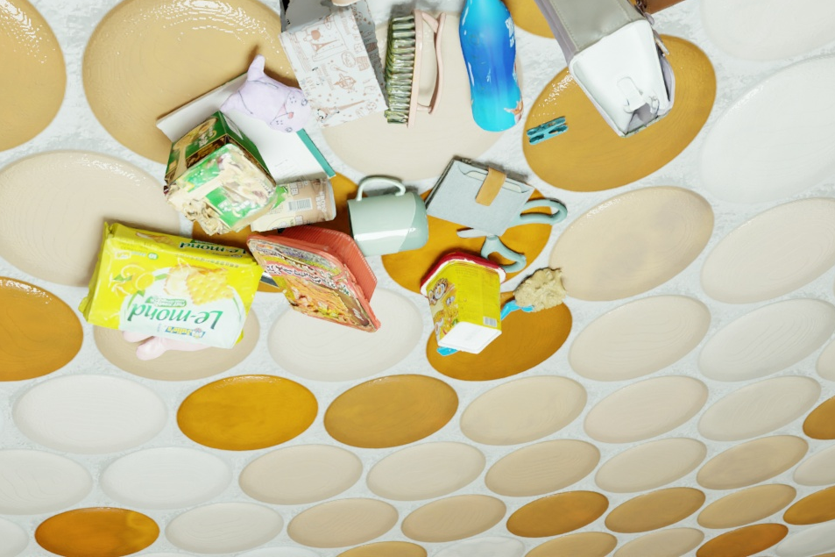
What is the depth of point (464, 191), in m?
1.132
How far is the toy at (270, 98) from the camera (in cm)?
97.3
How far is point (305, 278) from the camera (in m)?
1.083
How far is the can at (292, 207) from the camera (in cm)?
109.0
